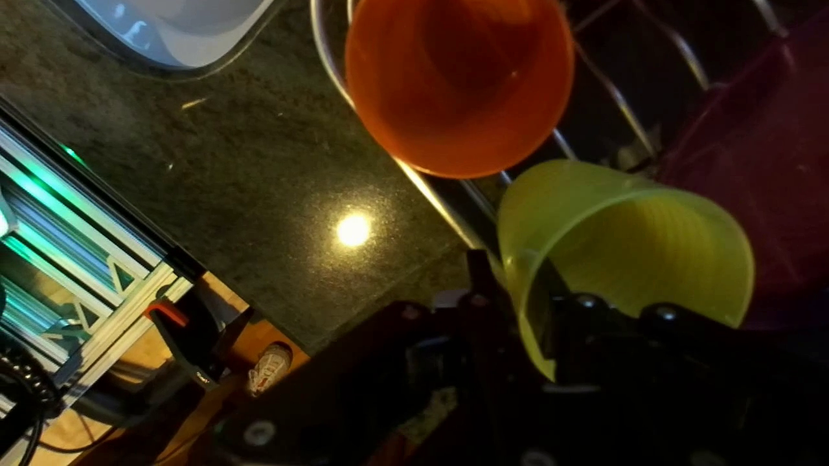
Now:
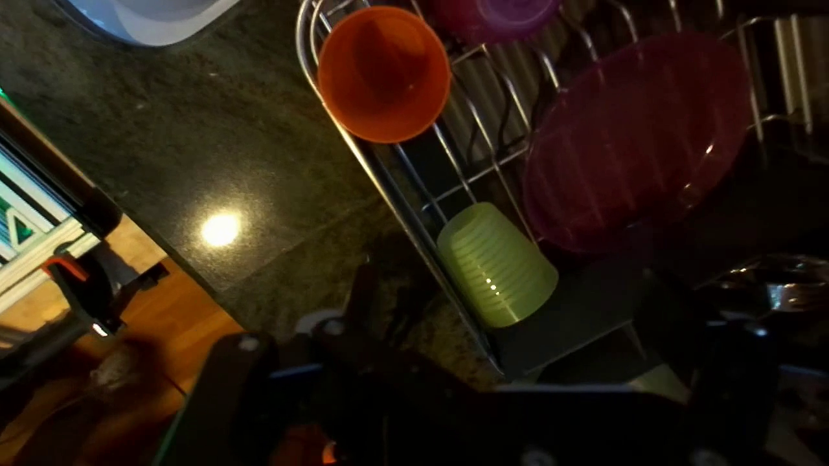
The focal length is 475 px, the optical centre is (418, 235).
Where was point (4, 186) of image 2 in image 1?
[98, 233]
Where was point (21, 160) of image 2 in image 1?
[112, 206]
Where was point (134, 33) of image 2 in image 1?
[177, 55]
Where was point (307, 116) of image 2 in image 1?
hidden
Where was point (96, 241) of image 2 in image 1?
[188, 284]
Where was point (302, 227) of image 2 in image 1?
[391, 269]
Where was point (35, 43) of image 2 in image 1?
[77, 85]
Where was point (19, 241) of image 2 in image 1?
[123, 287]
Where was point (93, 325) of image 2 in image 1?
[196, 372]
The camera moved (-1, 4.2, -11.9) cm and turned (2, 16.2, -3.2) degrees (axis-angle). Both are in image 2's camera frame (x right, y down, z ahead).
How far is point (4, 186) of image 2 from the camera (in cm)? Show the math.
In image 1: (98, 233)
Lens distortion: small
With the camera's turn undone = (98, 233) rotated by (-2, -16.2, 3.2) degrees = (-151, 224)
Shift in x = -151 − 4 = -155 px
Pixels from centre = -151 − 418 = -569 px
Depth = (focal length × move right − pixels from centre × move ahead) ÷ shift = (475 × (-1) − (-569) × (-11.9)) ÷ (-155) = (-475 − 6771.1) ÷ (-155) = -7246.1 ÷ (-155) = 46.7 cm
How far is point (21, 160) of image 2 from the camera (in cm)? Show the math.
In image 1: (112, 206)
Lens distortion: small
With the camera's turn undone = (112, 206) rotated by (-2, -16.2, 3.2) degrees = (-124, 191)
Shift in x = -124 − 21 = -145 px
Pixels from centre = -124 − 418 = -542 px
Depth = (focal length × move right − pixels from centre × move ahead) ÷ shift = (475 × (-1) − (-542) × (-11.9)) ÷ (-145) = (-475 − 6449.8) ÷ (-145) = -6924.8 ÷ (-145) = 47.8 cm
